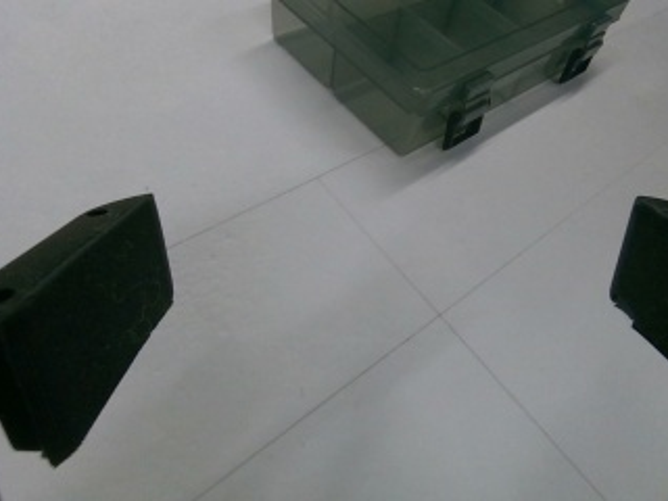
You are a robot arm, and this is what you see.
Input: hey which is further back, the surface at (589, 410) or the surface at (516, 201)
Output: the surface at (516, 201)
Input: Which is nearer in depth, the surface at (364, 307) or the surface at (520, 128)?
Output: the surface at (364, 307)
Input: Tell me the distance between the camera and the surface at (28, 172).
Output: about 0.215 m
Input: How far off is the surface at (188, 320) from whoever took this picture?
Output: about 0.184 m
